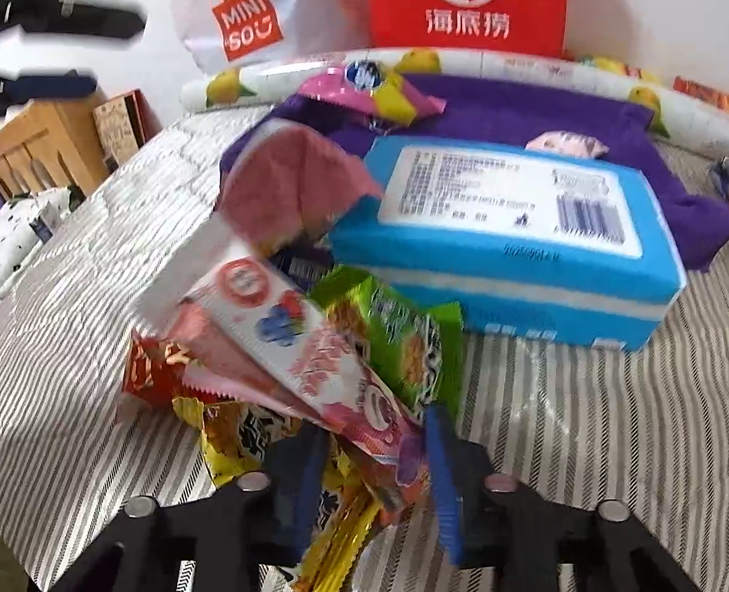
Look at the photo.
1. Need to know if the pink-and-white packet at (307, 351) is further from the camera than the striped bed at (649, 450). Yes or no?
no
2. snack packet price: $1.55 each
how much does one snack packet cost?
one snack packet costs $1.55.
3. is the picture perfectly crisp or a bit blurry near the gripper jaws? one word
blurry
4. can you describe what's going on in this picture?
a dark gripper is reaching toward a pile of colorful snack packets on a striped cloth, with a pink and white one right between its jaws. behind the pile there's a blue pack with a barcode label resting near some purple fabric. a white bag and a red bag stand at the back against a pale wall.
5. Range to the blue tissue pack at (505, 239)? Give it in cm.
14.0 cm
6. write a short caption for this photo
a robot gripper closes in on a heap of bright snack wrappers on a striped cover.
